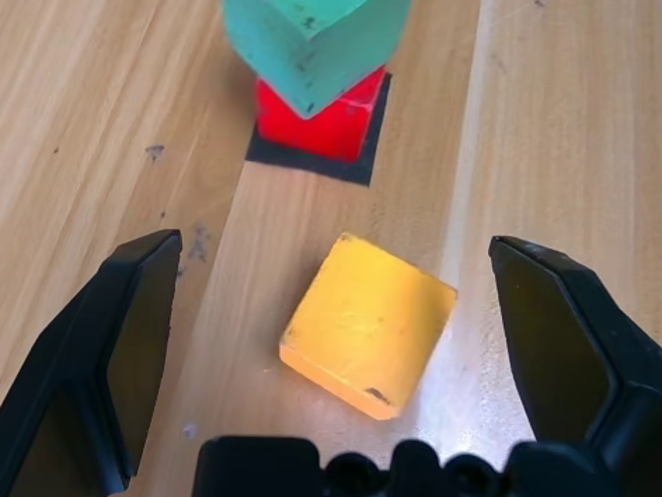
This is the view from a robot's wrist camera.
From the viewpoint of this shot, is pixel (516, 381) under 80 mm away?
no

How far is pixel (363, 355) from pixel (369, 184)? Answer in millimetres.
83 mm

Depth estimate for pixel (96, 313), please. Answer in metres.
0.086 m

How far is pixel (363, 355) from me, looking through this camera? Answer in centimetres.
15.5 cm

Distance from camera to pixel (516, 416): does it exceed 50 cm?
no

